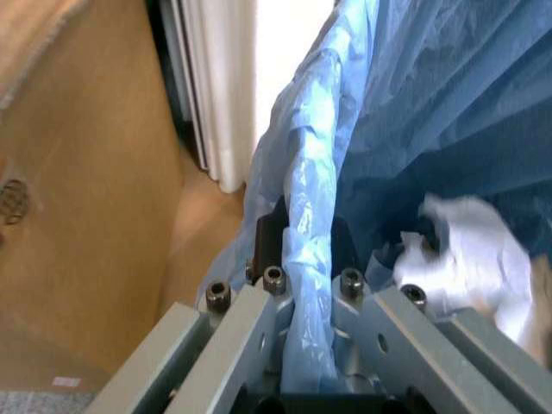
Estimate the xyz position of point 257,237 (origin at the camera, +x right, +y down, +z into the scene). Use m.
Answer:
(-0.006, 0.009, 0.110)

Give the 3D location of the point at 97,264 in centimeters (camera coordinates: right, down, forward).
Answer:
(-19.6, 4.7, 31.0)

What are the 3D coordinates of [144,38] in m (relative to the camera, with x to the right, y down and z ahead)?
(-0.174, -0.172, 0.376)

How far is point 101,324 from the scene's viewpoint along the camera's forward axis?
322 millimetres

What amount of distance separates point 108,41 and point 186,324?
0.315 metres

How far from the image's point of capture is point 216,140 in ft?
1.673

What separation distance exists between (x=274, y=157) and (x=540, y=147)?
0.584 feet

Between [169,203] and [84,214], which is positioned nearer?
[84,214]

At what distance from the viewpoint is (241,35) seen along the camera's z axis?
1.238 feet

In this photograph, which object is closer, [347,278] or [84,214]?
[347,278]

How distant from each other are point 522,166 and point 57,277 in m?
0.380

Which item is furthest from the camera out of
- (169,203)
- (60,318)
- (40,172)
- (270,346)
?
(169,203)

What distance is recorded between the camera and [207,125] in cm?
49.7

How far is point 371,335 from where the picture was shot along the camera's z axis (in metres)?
0.080

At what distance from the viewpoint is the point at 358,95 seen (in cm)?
14.6

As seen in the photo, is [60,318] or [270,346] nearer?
[270,346]

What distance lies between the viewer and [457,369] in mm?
60

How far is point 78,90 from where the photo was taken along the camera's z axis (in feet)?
0.862

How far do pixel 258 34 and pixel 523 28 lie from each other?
11.24 inches

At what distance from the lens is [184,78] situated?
17.96 inches

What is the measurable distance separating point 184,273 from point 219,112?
22.4 cm

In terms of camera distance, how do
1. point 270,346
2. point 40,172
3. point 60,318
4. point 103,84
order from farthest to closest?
point 103,84 > point 60,318 > point 40,172 > point 270,346

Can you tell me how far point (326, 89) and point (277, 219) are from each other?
0.045 m
